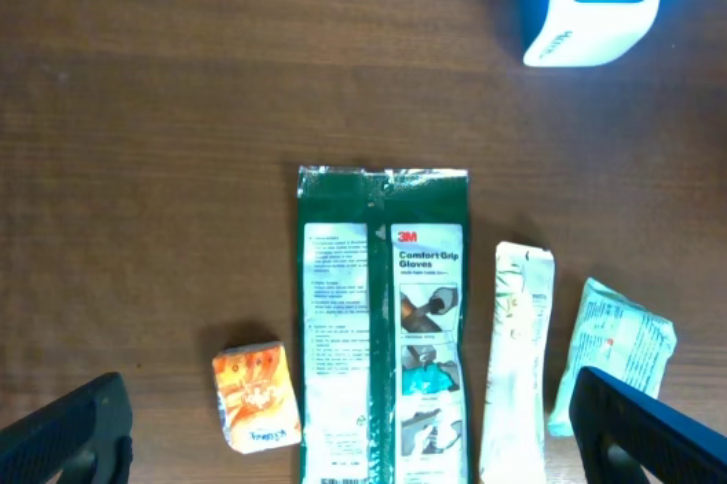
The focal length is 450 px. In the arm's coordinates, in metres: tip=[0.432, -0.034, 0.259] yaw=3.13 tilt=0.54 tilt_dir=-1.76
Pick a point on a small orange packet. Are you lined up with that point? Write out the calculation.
Small orange packet: pixel (252, 378)
Going straight down, the gripper lands at: (317, 305)
Gap right in the image ≈ -0.047 m
Gap up in the image ≈ -0.054 m
Image right, in the arm's axes = (cos(yaw), sin(yaw)) = (cos(3.13), sin(3.13)) = (-1.000, 0.012)
Image up, in the arm's axes = (-sin(yaw), cos(yaw)) = (-0.012, -1.000)
Move = gap right × image right + gap up × image up = -0.047 × (-1.000, 0.012) + (-0.054) × (-0.012, -1.000) = (0.048, 0.053) m
Target = tip + move = (0.432, -0.034) + (0.048, 0.053) = (0.480, 0.019) m
Distance to move = √(0.048² + 0.053²) = 0.072 m
Lined up (within 0.02 m)? 0.072 ≥ 0.02, so no
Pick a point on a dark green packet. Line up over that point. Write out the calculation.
Dark green packet: pixel (382, 220)
Going straight down, the gripper lands at: (317, 305)
Gap right in the image ≈ 0.051 m
Gap up in the image ≈ 0.069 m
Image right, in the arm's axes = (cos(yaw), sin(yaw)) = (cos(3.13), sin(3.13)) = (-1.000, 0.012)
Image up, in the arm's axes = (-sin(yaw), cos(yaw)) = (-0.012, -1.000)
Move = gap right × image right + gap up × image up = 0.051 × (-1.000, 0.012) + 0.069 × (-0.012, -1.000) = (-0.052, -0.068) m
Target = tip + move = (0.432, -0.034) + (-0.052, -0.068) = (0.380, -0.102) m
Distance to move = √((-0.052)² + (-0.068)²) = 0.086 m
Lined up before the move (within 0.02 m)? 0.086 ≥ 0.02, so no
